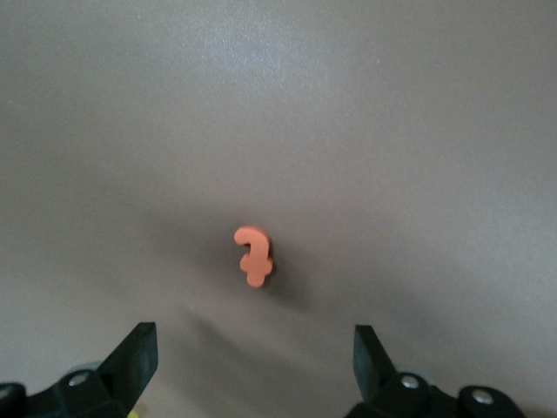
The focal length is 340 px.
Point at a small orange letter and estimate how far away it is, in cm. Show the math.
Pixel: (256, 263)
Edges: (249, 227), (261, 285)
Size in pixels = sqrt((261 - 249)^2 + (285 - 227)^2) = 59 px
Real size: about 3.2 cm
Distance = focal length * real size / size in pixels = 340 * 3.2 / 59 = 18.4 cm
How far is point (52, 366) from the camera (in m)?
0.198
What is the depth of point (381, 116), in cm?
16.6
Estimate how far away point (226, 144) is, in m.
0.173
